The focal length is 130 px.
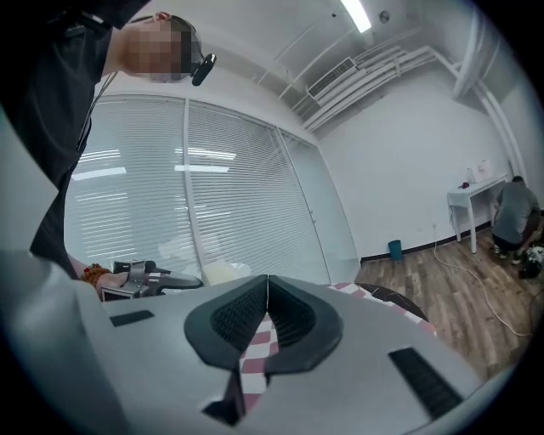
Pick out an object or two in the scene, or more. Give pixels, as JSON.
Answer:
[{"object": "worktop", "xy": [253, 353]}]

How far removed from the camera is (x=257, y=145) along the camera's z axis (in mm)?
1164

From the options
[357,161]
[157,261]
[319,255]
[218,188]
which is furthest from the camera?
[357,161]

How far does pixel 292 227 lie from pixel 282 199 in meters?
0.267

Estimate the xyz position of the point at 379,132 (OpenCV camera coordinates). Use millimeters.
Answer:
(1867, -1420, 1590)

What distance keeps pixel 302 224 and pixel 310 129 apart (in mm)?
2051

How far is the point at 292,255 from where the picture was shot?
1017 millimetres

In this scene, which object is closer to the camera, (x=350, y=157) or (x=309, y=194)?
(x=309, y=194)

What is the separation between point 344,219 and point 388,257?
1062 millimetres

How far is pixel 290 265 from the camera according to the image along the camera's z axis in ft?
3.163

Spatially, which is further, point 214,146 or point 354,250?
point 354,250

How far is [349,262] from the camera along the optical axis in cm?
169.1

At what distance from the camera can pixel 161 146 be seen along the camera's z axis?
1.987 feet

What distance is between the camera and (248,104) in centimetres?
128.6

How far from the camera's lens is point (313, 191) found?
5.081 feet

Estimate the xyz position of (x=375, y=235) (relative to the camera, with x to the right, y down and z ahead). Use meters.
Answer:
(1.819, 0.374, 1.870)

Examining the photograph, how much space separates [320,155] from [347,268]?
2.011 metres

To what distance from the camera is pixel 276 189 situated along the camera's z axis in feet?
3.739
